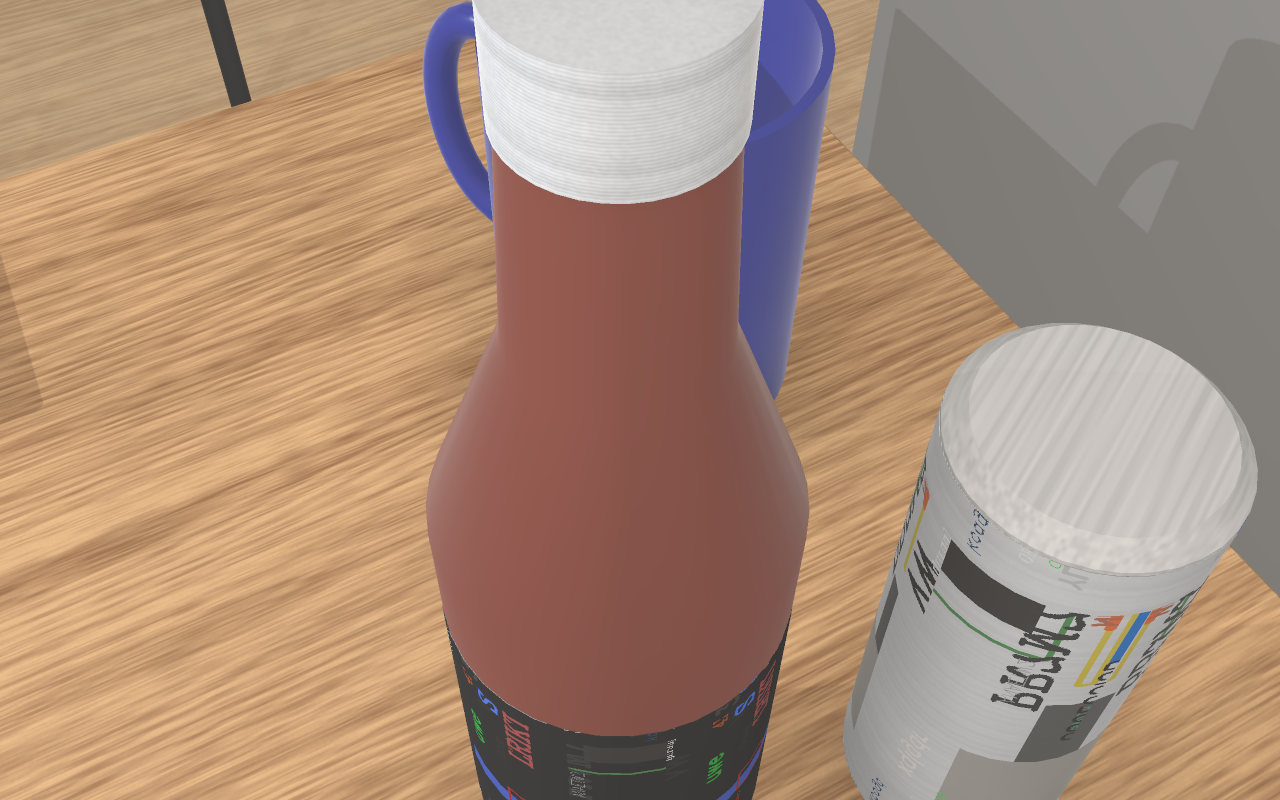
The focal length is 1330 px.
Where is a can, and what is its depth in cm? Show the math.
Pixel: (1042, 561)
Opposite edges: (900, 536), (1177, 621)
Apparent span = sqrt((1177 - 900)**2 + (621 - 536)**2) = 290 px
Actual span ~ 5.1 cm
Distance from the camera = focal length * actual span / apparent span = 1330 * 5.1 / 290 = 23.4 cm
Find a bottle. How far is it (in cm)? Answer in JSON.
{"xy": [617, 418], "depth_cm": 16.7}
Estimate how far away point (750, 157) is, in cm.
30.0
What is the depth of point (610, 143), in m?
0.133
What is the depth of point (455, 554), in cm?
19.4
